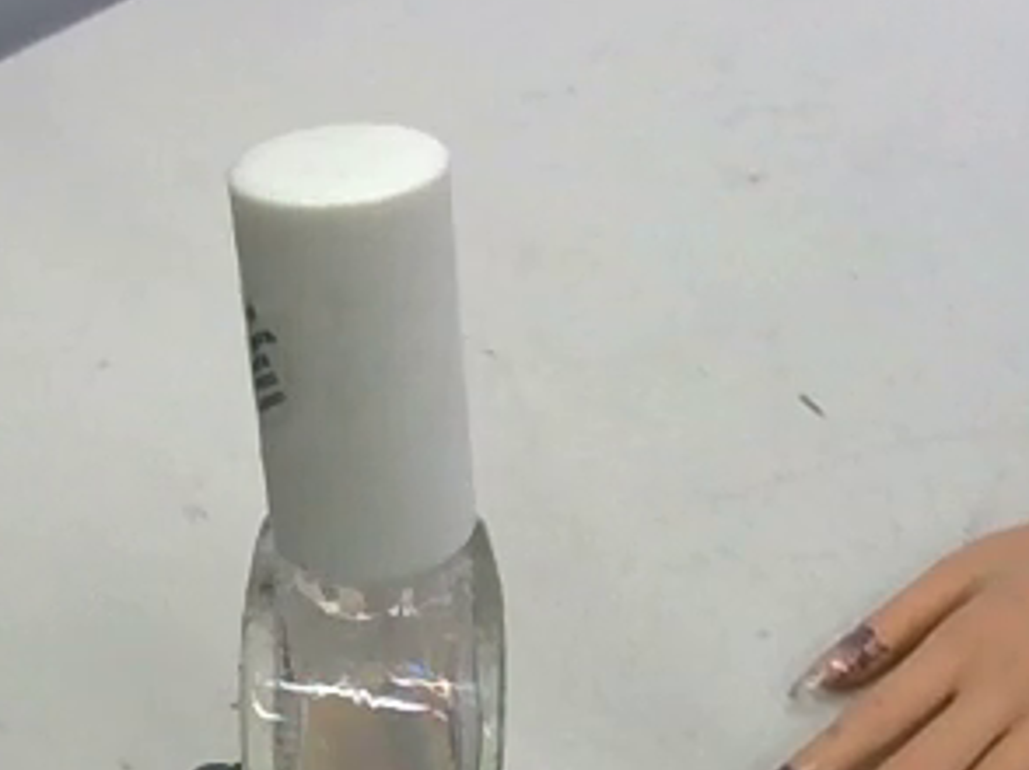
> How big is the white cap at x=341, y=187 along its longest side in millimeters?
The actual length of the white cap at x=341, y=187 is close to 31mm.
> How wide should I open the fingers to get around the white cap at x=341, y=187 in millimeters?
The breadth of the white cap at x=341, y=187 is about 15mm.
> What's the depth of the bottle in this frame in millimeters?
The picture puts the bottle at a depth of 111mm.
